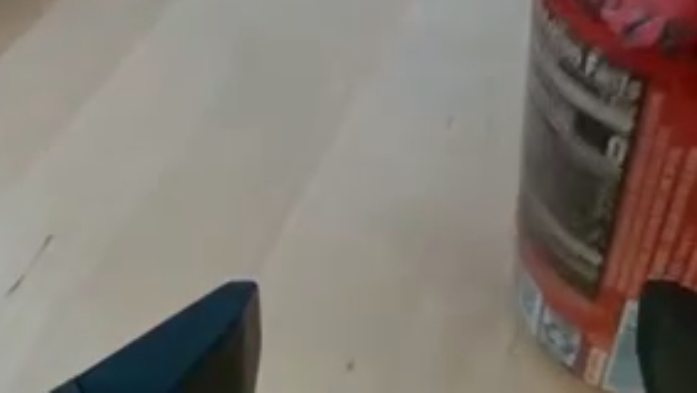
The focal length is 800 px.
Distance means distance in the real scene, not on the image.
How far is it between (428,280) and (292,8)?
0.451 ft

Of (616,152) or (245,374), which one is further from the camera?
(616,152)

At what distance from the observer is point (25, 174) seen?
10.39 inches

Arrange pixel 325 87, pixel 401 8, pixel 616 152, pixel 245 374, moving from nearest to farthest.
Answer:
pixel 245 374, pixel 616 152, pixel 325 87, pixel 401 8

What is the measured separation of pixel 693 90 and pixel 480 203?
123 millimetres

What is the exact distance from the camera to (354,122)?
0.267 m

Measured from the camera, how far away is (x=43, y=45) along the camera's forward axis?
0.309 metres

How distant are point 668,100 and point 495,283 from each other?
0.350 feet

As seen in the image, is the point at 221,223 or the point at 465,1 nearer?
the point at 221,223

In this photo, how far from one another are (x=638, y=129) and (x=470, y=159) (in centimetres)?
12.4

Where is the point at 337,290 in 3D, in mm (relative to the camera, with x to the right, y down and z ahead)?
(-3, 26, 223)

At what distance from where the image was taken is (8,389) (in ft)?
0.695

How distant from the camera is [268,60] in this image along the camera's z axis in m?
0.291

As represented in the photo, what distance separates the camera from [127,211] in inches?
9.82

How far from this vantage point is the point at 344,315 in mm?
218

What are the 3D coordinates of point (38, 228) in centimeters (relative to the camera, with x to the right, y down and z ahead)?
(-9.5, 1.0, 24.8)

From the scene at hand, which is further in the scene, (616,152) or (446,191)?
(446,191)

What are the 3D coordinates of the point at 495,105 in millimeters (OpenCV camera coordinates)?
(49, -31, 266)

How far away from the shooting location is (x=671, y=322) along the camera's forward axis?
9.4cm

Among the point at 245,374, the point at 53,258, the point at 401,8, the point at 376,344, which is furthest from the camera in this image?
the point at 401,8

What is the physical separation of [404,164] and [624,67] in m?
0.133

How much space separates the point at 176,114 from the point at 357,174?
7.0cm

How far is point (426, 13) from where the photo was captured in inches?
11.85
